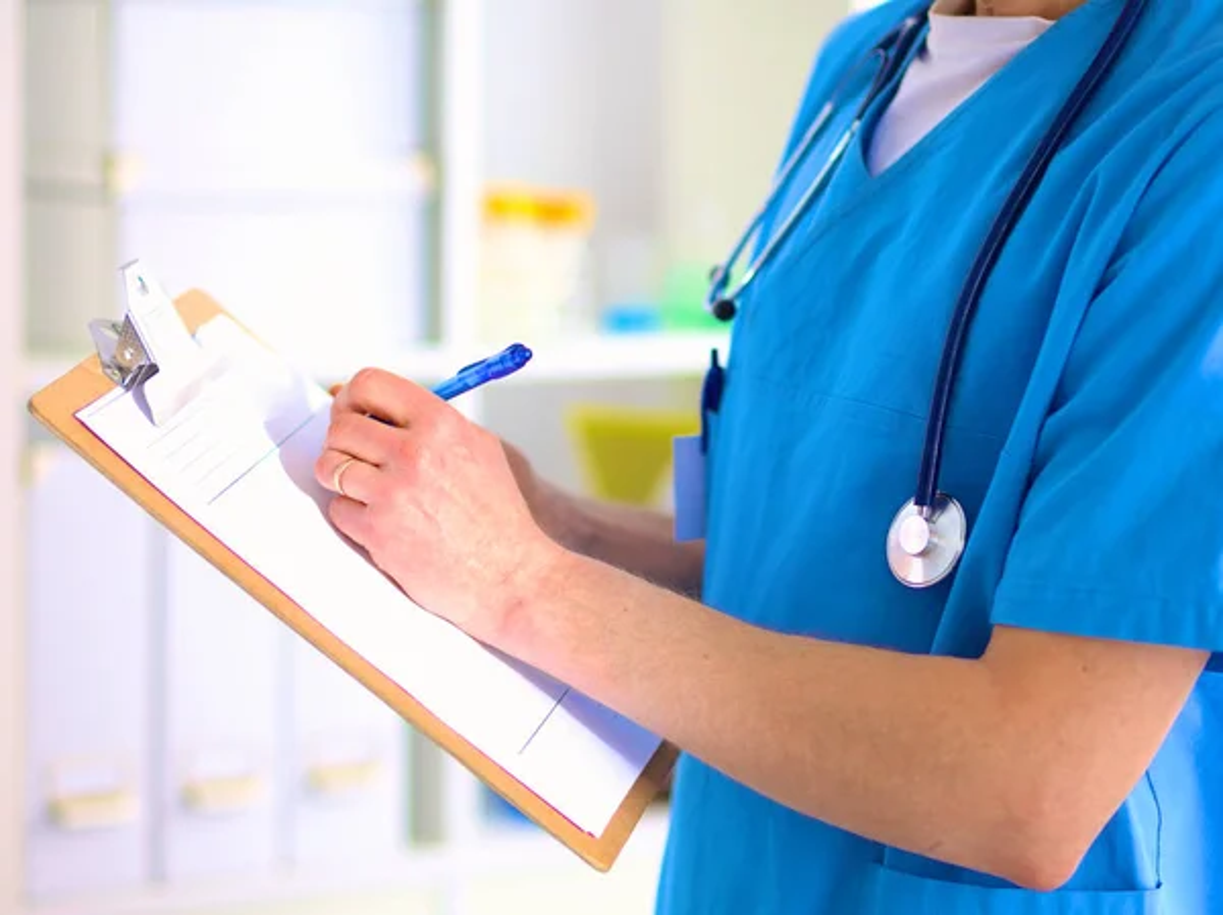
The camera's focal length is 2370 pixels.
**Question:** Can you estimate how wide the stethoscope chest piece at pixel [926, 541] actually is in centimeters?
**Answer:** 4.0

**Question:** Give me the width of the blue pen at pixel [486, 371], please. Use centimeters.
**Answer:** 1.0

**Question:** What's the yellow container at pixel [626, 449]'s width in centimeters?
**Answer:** 11.2

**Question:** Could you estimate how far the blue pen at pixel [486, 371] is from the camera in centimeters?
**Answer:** 103.8

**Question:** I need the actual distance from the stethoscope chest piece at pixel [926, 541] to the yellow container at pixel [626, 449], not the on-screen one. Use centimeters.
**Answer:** 120.0

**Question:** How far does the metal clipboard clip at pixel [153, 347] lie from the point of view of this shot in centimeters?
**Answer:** 101.5

